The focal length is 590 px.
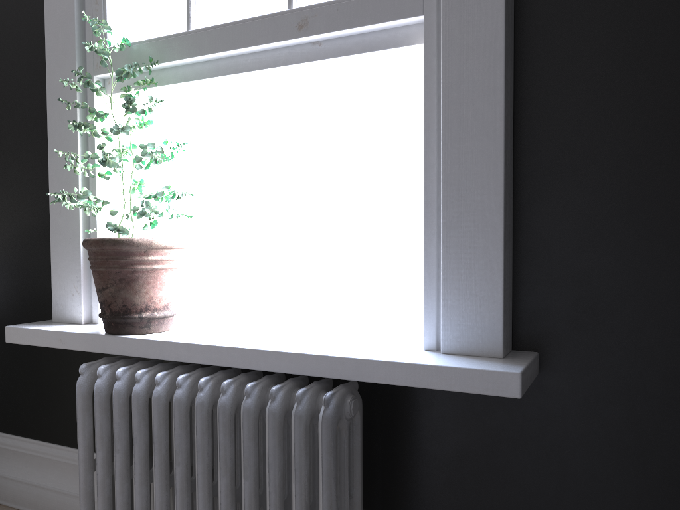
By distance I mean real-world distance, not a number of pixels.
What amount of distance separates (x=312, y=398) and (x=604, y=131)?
43.6 inches

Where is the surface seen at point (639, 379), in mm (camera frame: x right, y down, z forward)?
(818, 308, 1610)

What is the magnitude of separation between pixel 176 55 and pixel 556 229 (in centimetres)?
145

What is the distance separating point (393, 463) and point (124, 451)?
2.95ft

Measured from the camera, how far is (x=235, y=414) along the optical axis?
1.97 meters

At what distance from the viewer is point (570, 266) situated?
5.50 ft

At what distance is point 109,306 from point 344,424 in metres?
0.96

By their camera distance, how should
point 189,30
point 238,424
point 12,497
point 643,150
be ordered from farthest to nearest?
point 12,497 → point 189,30 → point 238,424 → point 643,150

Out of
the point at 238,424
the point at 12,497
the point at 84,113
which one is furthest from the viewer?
the point at 12,497

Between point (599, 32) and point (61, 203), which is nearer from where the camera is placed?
point (599, 32)

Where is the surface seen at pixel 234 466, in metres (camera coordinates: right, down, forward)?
(-0.32, 0.61, 1.80)

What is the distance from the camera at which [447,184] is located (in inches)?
66.3

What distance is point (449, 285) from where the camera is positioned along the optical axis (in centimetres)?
169

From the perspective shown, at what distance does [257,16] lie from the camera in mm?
1985

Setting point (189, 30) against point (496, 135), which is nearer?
point (496, 135)

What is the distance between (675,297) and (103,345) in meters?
1.83

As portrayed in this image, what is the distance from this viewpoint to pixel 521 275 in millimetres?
1737

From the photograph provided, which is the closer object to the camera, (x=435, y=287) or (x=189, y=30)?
(x=435, y=287)

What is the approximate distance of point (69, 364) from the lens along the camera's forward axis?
2618mm

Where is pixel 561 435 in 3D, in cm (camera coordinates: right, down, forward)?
(64, 49, 171)

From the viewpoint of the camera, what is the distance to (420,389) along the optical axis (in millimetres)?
1891

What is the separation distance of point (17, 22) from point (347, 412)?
2.36 meters

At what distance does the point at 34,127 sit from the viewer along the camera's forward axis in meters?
2.66
